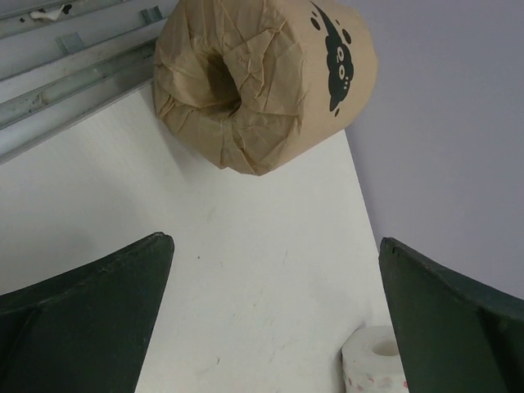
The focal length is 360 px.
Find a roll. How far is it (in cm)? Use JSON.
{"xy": [265, 73], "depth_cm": 17.6}
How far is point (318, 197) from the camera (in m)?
0.399
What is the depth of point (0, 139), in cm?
17.0
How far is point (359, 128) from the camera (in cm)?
45.3
